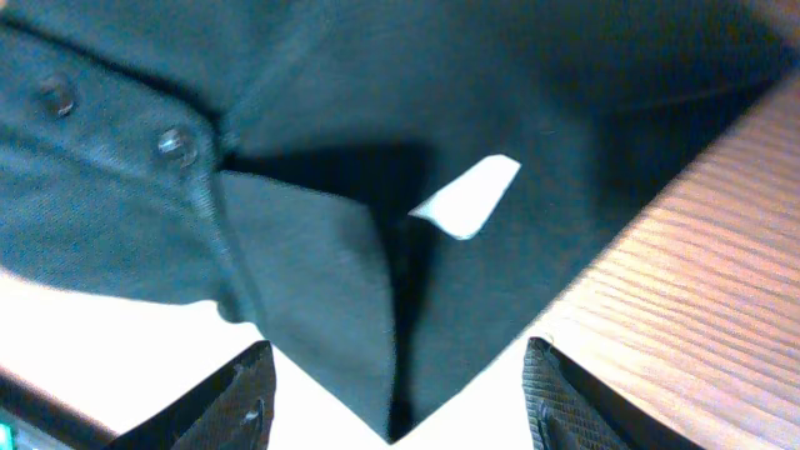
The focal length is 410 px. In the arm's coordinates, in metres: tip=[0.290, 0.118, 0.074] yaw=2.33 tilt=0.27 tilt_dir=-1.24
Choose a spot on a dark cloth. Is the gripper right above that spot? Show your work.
Dark cloth: pixel (340, 100)
Where the gripper would land: (447, 244)
Error right in the picture: about -0.045 m
Error up in the picture: about 0.058 m
Picture right, in the arm's axes = (cos(yaw), sin(yaw)) = (cos(2.33), sin(2.33)) = (-0.688, 0.725)
Picture up, in the arm's axes = (-sin(yaw), cos(yaw)) = (-0.725, -0.688)
Move = error right * picture right + error up * picture up = -0.045 * (-0.688, 0.725) + 0.058 * (-0.725, -0.688) = (-0.011, -0.073) m
New position = tip + move = (0.290, 0.118) + (-0.011, -0.073) = (0.279, 0.045) m
Length of the move = sqrt((-0.011)^2 + (-0.073)^2) = 0.074 m
Lined up (within 0.02 m)? 0.074 >= 0.02, so no
